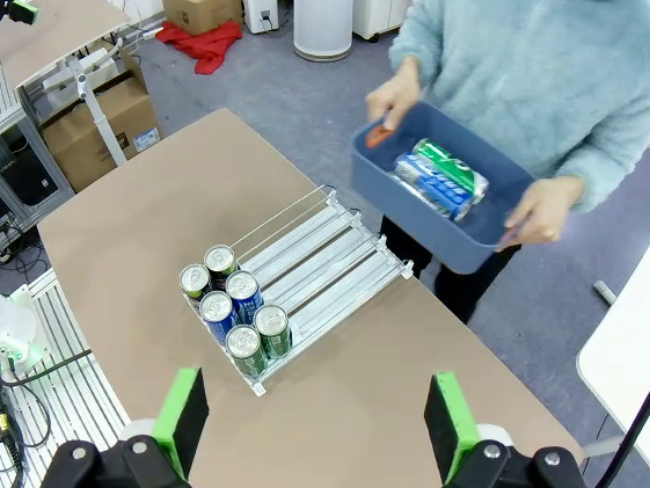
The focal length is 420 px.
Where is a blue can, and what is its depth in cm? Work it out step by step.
Position in the image: (243, 289)
Opposite edges: (233, 302), (260, 291)
Size in pixels = √((260 − 233)² + (302 − 291)²) = 29 px
True size ≈ 4.5 cm
Depth = focal length × true size ÷ size in pixels = 420 × 4.5 ÷ 29 = 65.2 cm
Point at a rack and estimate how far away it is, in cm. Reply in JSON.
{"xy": [318, 264], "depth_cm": 82.1}
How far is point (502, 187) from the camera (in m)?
0.699
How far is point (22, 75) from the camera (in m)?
1.271
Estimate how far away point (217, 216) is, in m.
0.890
